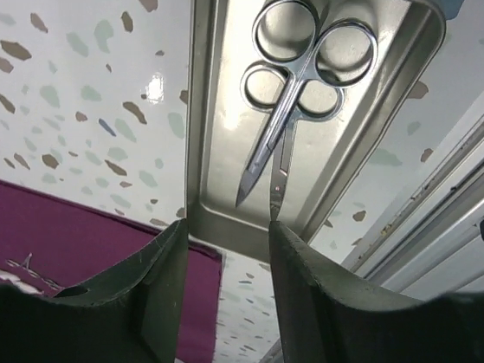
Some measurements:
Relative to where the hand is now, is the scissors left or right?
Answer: right
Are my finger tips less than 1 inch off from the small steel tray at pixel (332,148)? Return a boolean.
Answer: False
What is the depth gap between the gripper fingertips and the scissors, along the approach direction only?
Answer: About 2.6 inches along the axis.
